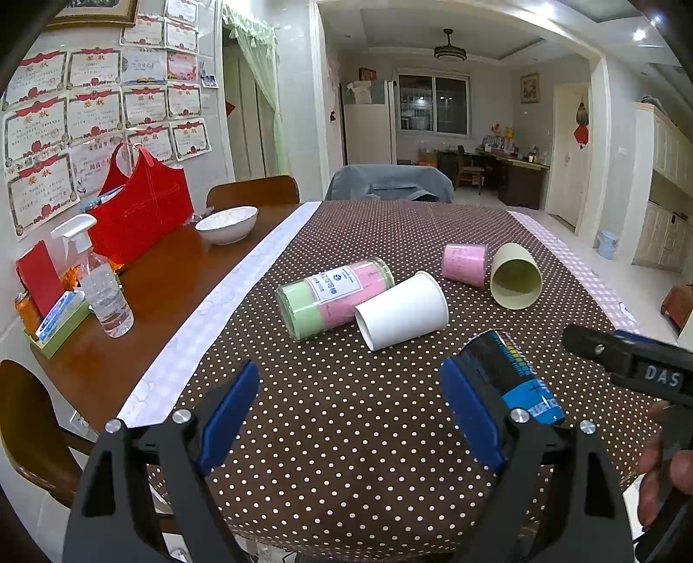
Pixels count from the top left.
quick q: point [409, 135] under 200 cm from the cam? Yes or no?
no
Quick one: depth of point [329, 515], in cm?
Roughly 14.2 cm.
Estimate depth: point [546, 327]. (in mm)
That's 292 mm.
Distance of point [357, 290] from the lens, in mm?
It's about 299 mm away.
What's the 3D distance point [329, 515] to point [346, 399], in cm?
Looks like 11.4 cm.
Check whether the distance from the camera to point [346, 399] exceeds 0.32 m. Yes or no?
no
